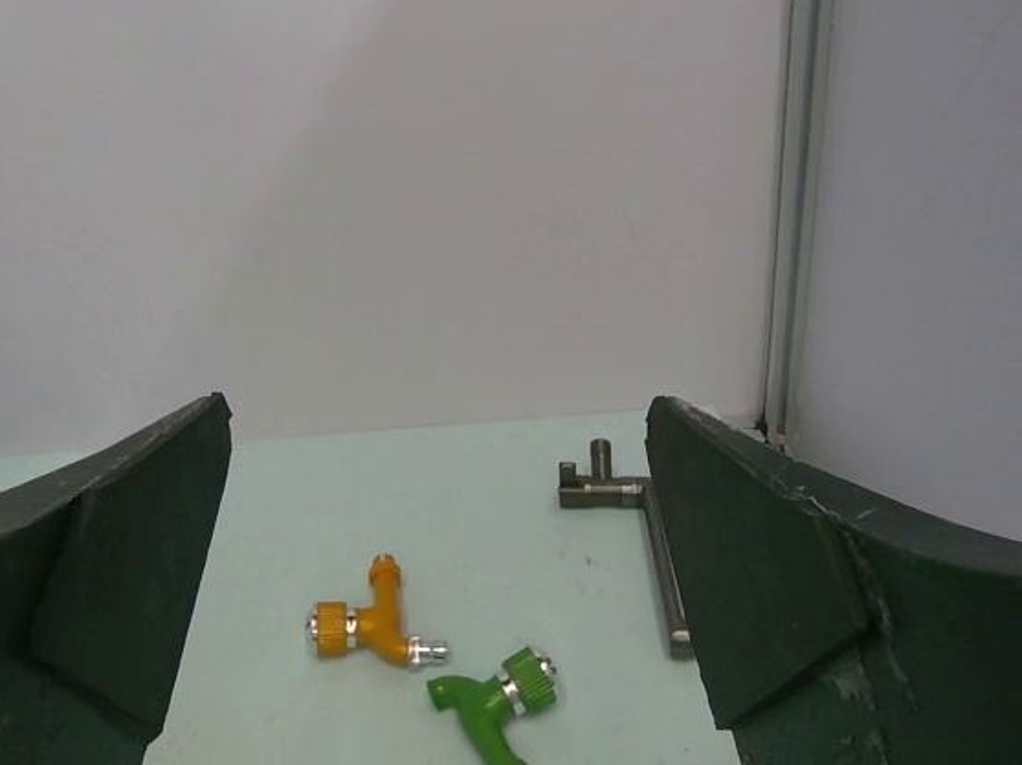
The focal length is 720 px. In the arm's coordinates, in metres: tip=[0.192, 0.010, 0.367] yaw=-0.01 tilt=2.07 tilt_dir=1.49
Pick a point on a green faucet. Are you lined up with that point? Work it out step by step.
Green faucet: pixel (522, 690)
Going straight down, the gripper lands: below the picture
Offset right in the picture: about 0.012 m
Offset up in the picture: about 0.213 m
Picture right, in the arm's axes = (cos(yaw), sin(yaw)) = (cos(-0.01), sin(-0.01)) = (1.000, -0.010)
Picture up, in the arm's axes = (-sin(yaw), cos(yaw)) = (0.010, 1.000)
Move = offset right * picture right + offset up * picture up = 0.012 * (1.000, -0.010) + 0.213 * (0.010, 1.000) = (0.014, 0.213) m
Goal = tip + move = (0.192, 0.010) + (0.014, 0.213) = (0.206, 0.223) m
Distance to move = sqrt(0.014^2 + 0.213^2) = 0.213 m
Lined up (within 0.02 m)? 0.213 >= 0.02, so no
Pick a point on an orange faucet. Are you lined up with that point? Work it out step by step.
Orange faucet: pixel (338, 628)
Going straight down, the gripper lands: below the picture
Offset right in the picture: about -0.117 m
Offset up in the picture: about 0.277 m
Picture right, in the arm's axes = (cos(yaw), sin(yaw)) = (cos(-0.01), sin(-0.01)) = (1.000, -0.010)
Picture up, in the arm's axes = (-sin(yaw), cos(yaw)) = (0.010, 1.000)
Move = offset right * picture right + offset up * picture up = -0.117 * (1.000, -0.010) + 0.277 * (0.010, 1.000) = (-0.114, 0.278) m
Goal = tip + move = (0.192, 0.010) + (-0.114, 0.278) = (0.078, 0.288) m
Distance to move = sqrt((-0.114)^2 + 0.278^2) = 0.300 m
Lined up (within 0.02 m)? 0.300 >= 0.02, so no
